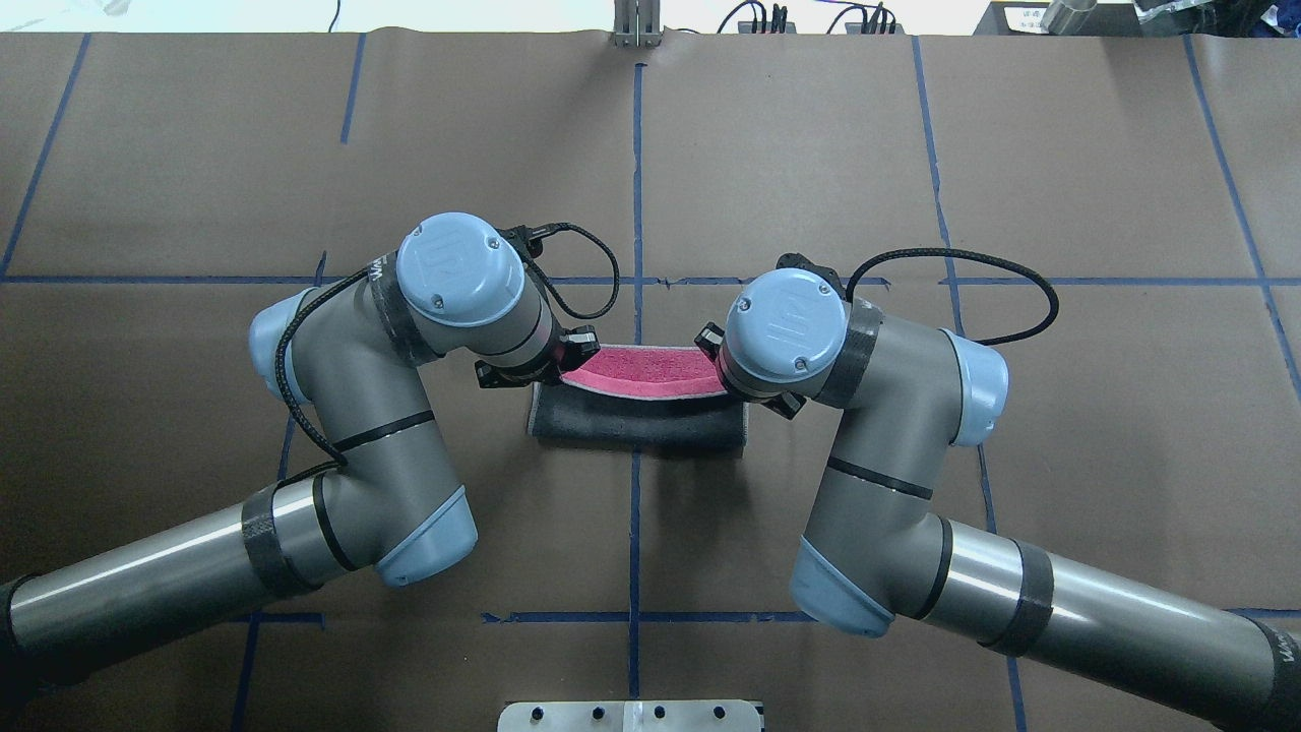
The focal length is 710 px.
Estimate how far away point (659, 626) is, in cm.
75.4
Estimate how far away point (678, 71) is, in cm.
101.9
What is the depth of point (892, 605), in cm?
48.6
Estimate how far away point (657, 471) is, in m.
0.815
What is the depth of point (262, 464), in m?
0.813
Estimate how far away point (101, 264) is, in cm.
89.9
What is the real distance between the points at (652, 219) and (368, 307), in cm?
50.8
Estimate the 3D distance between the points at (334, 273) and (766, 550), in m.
0.626
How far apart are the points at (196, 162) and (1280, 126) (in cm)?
148.6
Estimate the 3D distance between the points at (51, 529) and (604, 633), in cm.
61.5
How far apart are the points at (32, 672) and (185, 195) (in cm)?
67.6
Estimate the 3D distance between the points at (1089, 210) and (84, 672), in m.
1.133
